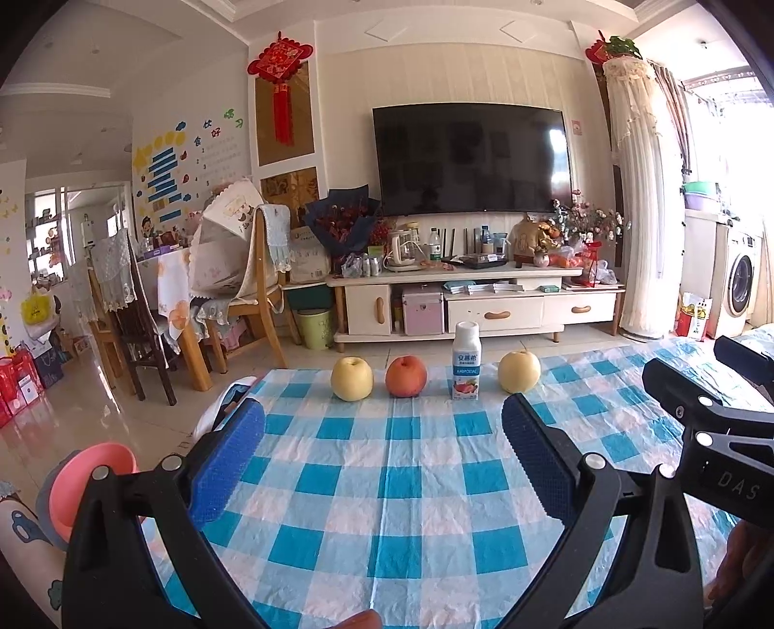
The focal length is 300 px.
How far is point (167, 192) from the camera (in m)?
1.881
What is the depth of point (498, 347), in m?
1.602
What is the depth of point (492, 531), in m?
0.248
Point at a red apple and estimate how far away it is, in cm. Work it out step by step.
Position in the image: (407, 374)
Edge pixels: (385, 376), (426, 376)
Apparent span = 426 - 385 = 41 px
Actual span: about 7.4 cm
Depth = focal length * actual span / apparent span = 300 * 7.4 / 41 = 54.1 cm
